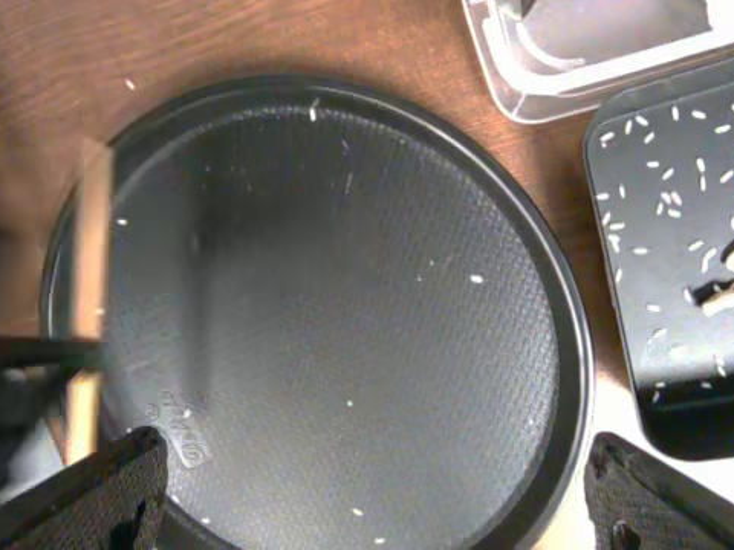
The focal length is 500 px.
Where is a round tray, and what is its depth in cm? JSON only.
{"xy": [347, 306], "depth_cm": 31.0}
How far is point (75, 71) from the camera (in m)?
0.321
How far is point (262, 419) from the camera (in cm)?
34.3
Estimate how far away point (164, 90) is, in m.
0.311
